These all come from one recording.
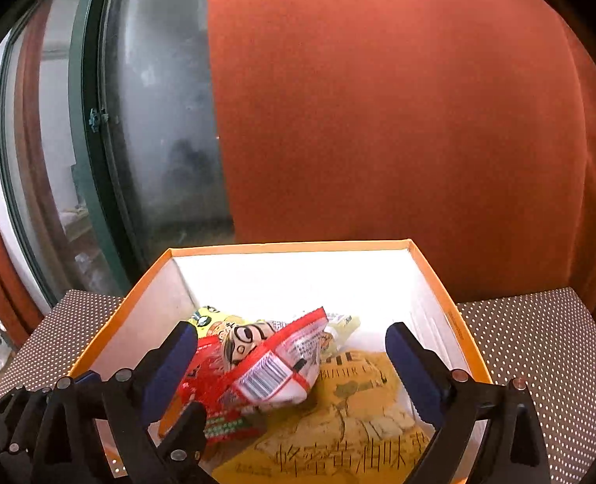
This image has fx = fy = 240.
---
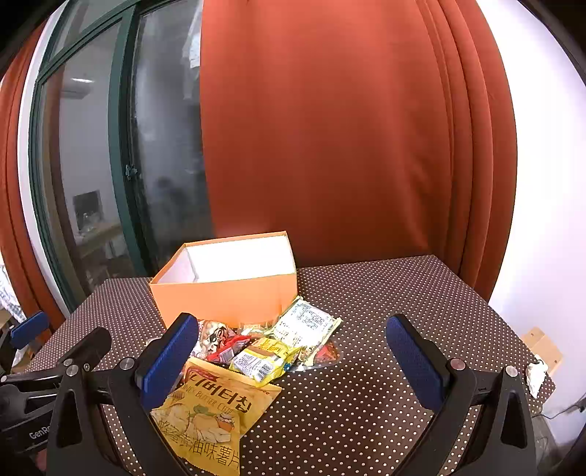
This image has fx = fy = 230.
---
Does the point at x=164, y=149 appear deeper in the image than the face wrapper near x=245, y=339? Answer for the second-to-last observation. yes
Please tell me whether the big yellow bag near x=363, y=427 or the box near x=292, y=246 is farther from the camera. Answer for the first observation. the box
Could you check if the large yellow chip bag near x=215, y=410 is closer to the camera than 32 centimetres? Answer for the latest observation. yes
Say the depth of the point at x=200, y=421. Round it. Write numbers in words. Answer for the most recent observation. twenty centimetres
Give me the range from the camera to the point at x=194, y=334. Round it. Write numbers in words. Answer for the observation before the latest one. ten centimetres
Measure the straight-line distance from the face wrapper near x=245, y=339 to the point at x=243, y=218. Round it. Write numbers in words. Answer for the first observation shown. fifteen centimetres
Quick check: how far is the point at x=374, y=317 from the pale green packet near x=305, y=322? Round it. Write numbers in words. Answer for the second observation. eighteen centimetres
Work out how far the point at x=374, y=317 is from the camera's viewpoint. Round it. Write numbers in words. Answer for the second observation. forty-five centimetres
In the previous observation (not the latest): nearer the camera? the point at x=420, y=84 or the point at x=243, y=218 the point at x=420, y=84
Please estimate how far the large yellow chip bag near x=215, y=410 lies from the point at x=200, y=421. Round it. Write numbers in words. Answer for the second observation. three centimetres
